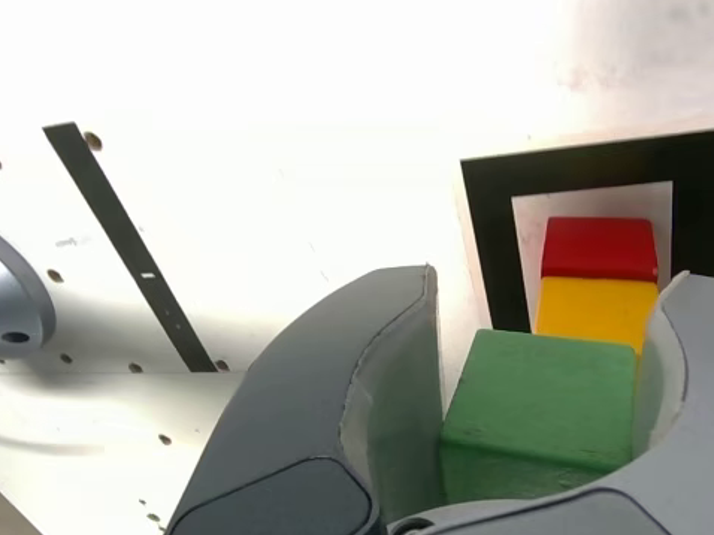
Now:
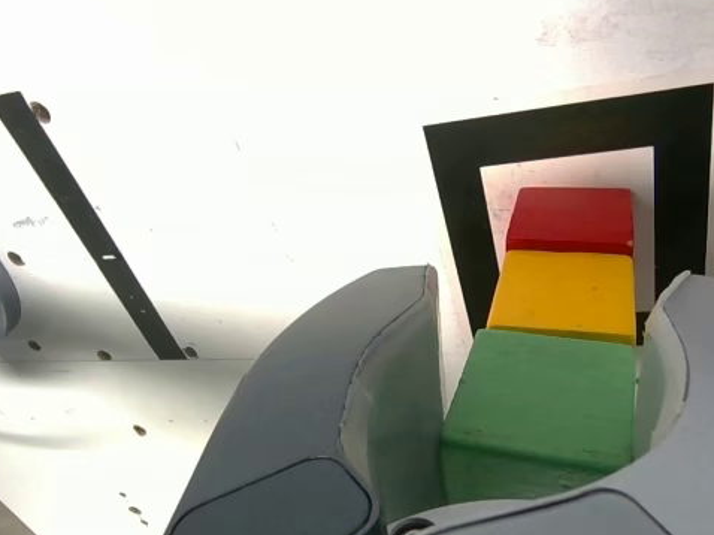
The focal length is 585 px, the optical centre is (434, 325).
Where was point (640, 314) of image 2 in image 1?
hidden
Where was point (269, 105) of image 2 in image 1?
[315, 138]
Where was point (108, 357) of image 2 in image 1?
[139, 370]
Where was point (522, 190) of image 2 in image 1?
[550, 219]
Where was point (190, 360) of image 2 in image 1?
[221, 373]
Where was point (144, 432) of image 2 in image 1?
[169, 441]
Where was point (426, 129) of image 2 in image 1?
[462, 162]
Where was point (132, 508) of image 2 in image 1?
[150, 515]
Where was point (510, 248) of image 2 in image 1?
[544, 275]
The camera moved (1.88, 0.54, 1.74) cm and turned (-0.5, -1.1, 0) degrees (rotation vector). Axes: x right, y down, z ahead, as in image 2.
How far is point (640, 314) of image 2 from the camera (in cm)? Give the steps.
Same point in image 1: hidden, so can't triangulate
Depth by eye ≈ 23.8 cm
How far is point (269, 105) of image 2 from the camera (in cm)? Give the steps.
Same point in image 1: (315, 138)
Lens distortion: small
Corrected for the turn = (315, 138) rotated by (0.5, 1.1, 0) degrees = (326, 133)
Shift in x = 326 - 269 = 57 px
Pixels from centre = 326 - 434 = -108 px
Depth = (focal length * move right - pixels from centre * move ahead) / shift = (585 * 1.88 - (-108) * 1.74) / 57 = (1099.8 - (-187.92)) / 57 = 1287.72 / 57 = 22.6 cm
